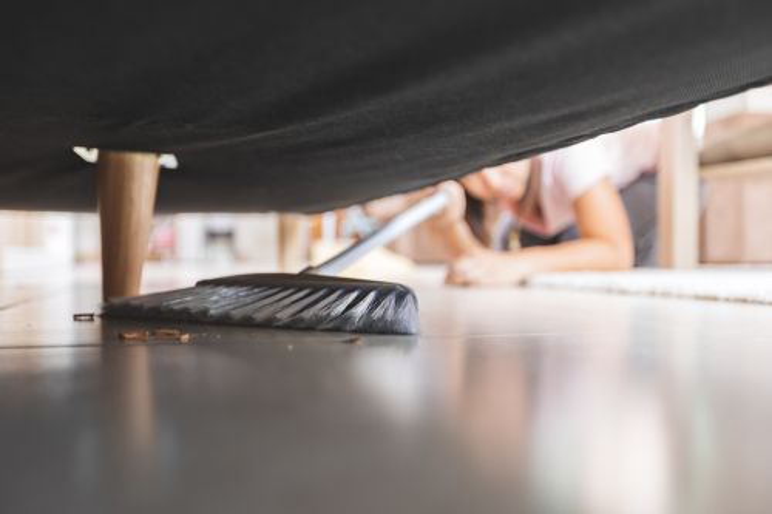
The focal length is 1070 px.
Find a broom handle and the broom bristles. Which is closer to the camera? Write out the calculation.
Broom handle: at (383, 235), depth ~ 149.5 cm
Broom bristles: at (283, 304), depth ~ 99.8 cm
Depths: 99.8 < 149.5
Answer: broom bristles
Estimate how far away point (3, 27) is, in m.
0.835
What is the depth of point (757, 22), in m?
0.833
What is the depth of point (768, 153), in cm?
182.6
